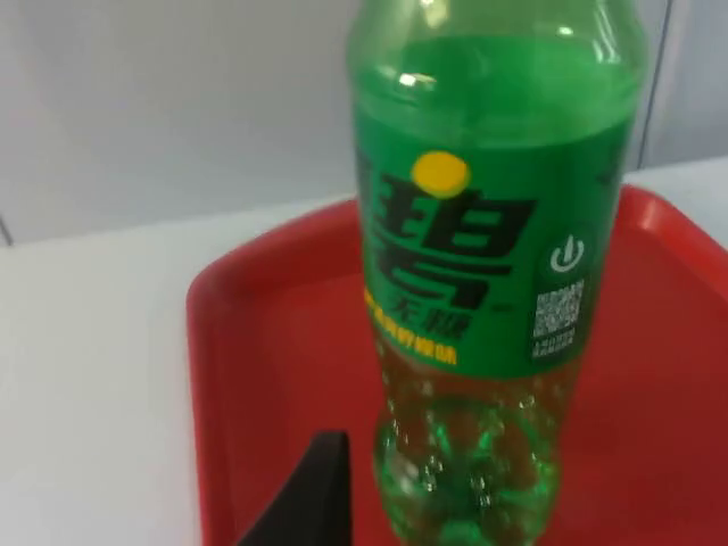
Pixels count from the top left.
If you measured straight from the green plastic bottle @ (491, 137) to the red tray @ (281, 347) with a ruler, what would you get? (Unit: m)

0.202

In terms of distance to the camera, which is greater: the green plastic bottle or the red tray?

red tray

